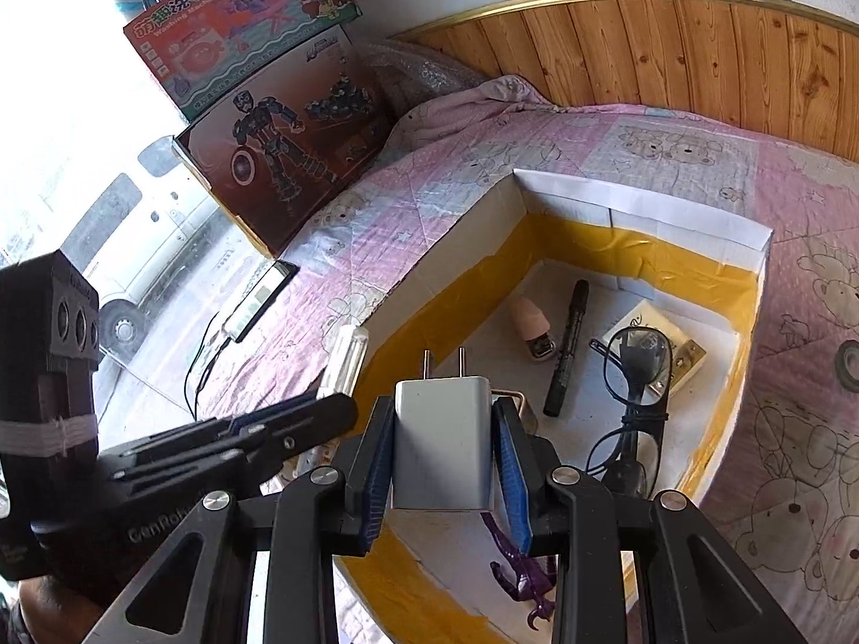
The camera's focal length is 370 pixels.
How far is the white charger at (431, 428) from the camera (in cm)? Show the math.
Actual size ≈ 2.9 cm
Edges: (395, 428), (490, 428)
Size in the image = 490 - 395 = 95 px
Distance from the camera = focal length * actual size / size in the image = 370 * 2.9 / 95 = 11.3 cm
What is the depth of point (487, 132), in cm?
62.4
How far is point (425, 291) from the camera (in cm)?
27.8
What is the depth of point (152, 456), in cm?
11.6
